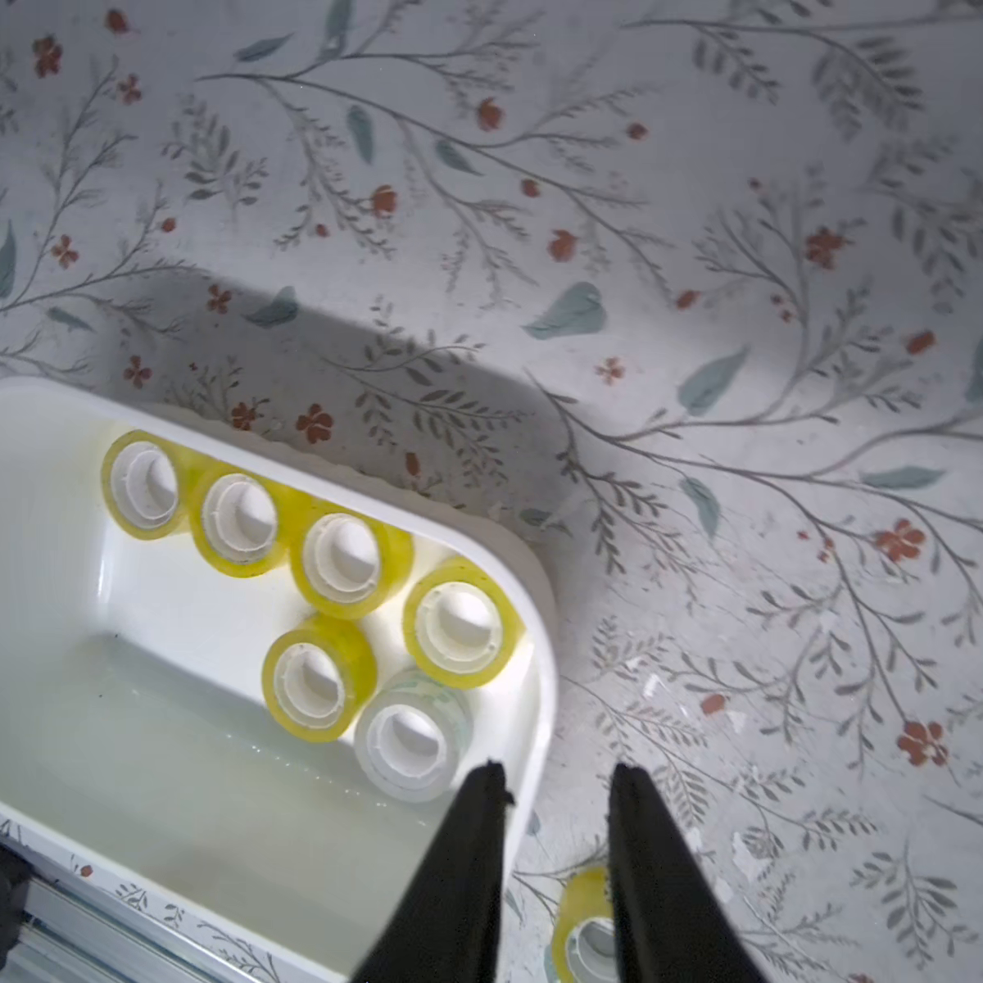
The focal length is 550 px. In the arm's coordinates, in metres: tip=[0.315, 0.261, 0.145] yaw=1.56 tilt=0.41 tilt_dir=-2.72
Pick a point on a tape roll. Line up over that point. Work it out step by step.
Tape roll: pixel (414, 725)
Spot straight below the gripper: (626, 580)
Offset right in the image ≈ -0.094 m
Offset up in the image ≈ -0.068 m
Image right, in the arm's axes = (cos(yaw), sin(yaw)) = (cos(1.56), sin(1.56)) = (0.011, 1.000)
Image up, in the arm's axes = (-sin(yaw), cos(yaw)) = (-1.000, 0.011)
Move = offset right * image right + offset up * image up = -0.094 * (0.011, 1.000) + (-0.068) * (-1.000, 0.011) = (0.067, -0.095) m
New position = tip + move = (0.315, 0.261) + (0.067, -0.095) = (0.382, 0.166) m
Distance to move = sqrt(0.067^2 + (-0.095)^2) = 0.116 m
Lined up already (within 0.02 m)? 0.116 >= 0.02, so no
